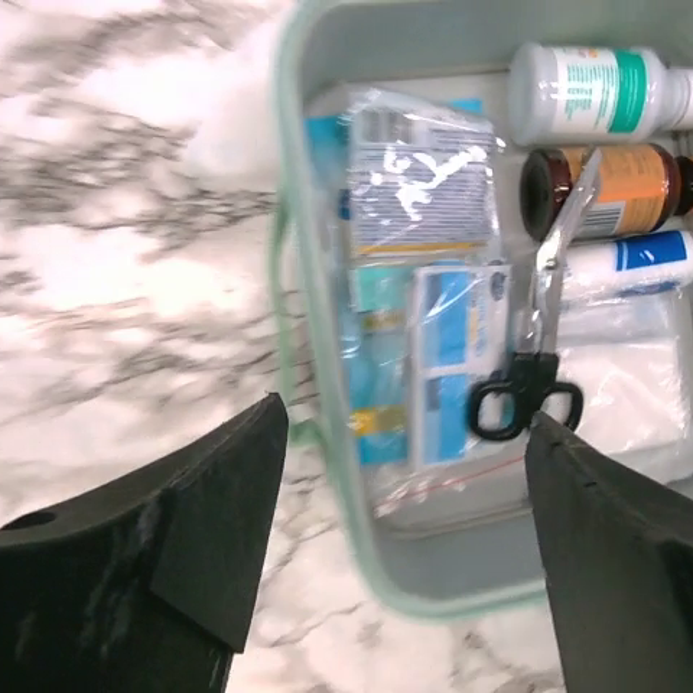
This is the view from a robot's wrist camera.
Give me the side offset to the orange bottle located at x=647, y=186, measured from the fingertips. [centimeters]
Approximately 11.4 centimeters to the right.
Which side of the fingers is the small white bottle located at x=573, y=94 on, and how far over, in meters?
Roughly 0.076 meters to the right for the small white bottle located at x=573, y=94.
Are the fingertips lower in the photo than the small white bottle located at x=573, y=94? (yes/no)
Yes.
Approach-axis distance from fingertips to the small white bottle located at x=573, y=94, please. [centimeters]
Looks like 17.5 centimeters.
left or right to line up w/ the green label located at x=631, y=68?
That's right.
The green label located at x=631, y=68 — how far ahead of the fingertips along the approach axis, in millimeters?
Around 188 millimeters to go.
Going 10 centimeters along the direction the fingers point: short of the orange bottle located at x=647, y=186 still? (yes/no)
yes
